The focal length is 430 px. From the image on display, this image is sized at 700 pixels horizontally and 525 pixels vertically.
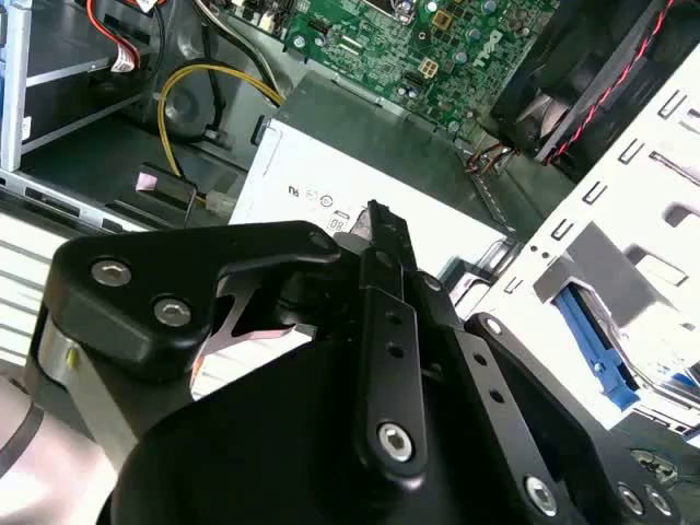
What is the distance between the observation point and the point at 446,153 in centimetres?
31.5

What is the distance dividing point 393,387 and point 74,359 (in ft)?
0.177

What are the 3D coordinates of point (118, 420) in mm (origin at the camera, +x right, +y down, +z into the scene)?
(-35, 24, 65)

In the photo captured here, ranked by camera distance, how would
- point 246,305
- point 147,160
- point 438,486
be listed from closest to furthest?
point 438,486
point 246,305
point 147,160

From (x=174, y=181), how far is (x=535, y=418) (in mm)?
198

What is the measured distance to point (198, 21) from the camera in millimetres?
308

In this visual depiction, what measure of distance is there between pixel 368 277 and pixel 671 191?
379 mm

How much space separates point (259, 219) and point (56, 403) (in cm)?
15.3

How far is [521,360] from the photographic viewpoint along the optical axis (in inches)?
4.08

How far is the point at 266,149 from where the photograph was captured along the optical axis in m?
0.206

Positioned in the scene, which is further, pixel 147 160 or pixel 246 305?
pixel 147 160

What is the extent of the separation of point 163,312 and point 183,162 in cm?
29.3

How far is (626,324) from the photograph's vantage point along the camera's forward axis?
27.1 centimetres

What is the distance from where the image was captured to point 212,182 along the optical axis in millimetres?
328

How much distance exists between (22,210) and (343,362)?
0.215 meters

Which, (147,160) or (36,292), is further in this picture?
(147,160)

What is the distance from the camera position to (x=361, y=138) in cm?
24.4

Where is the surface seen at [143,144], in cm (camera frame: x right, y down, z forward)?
(-15.0, -8.5, 31.5)

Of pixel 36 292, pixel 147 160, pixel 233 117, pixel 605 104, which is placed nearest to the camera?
pixel 605 104

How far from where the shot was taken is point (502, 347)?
10.6cm

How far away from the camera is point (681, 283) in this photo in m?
0.404

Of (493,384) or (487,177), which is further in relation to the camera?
(487,177)

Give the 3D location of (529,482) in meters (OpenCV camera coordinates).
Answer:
(0.027, 0.033, 0.063)
